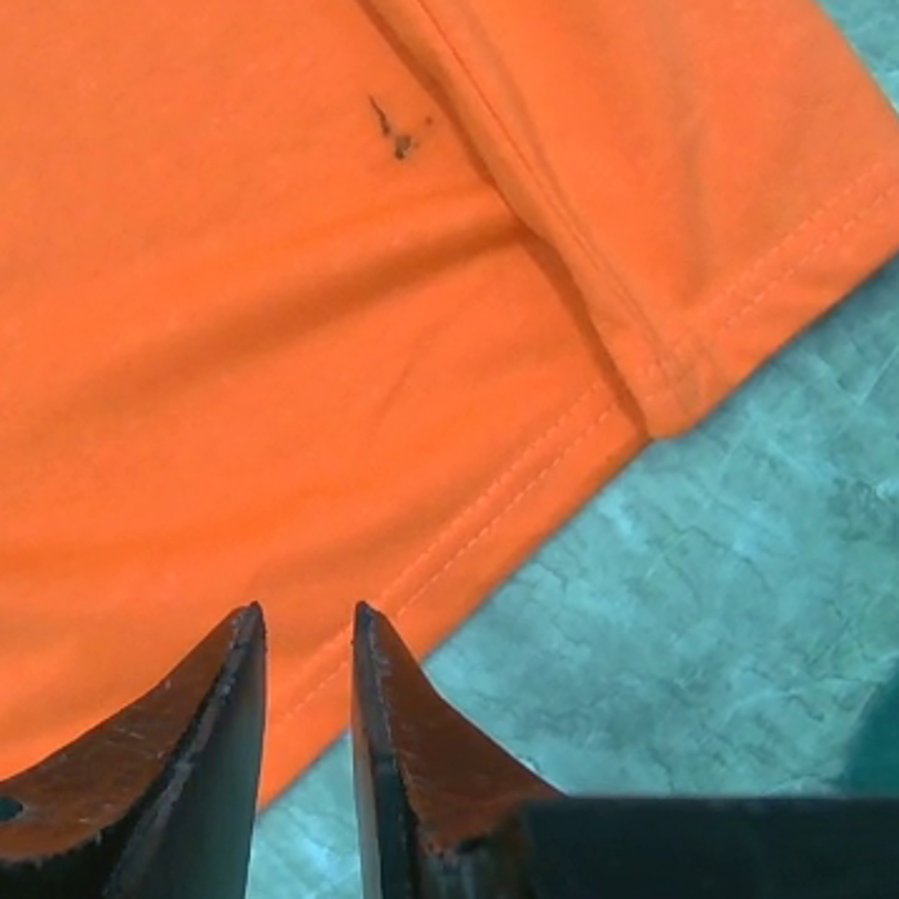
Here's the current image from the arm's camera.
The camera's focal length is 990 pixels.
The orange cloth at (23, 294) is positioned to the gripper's left.
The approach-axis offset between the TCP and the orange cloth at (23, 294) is 9.9 cm.
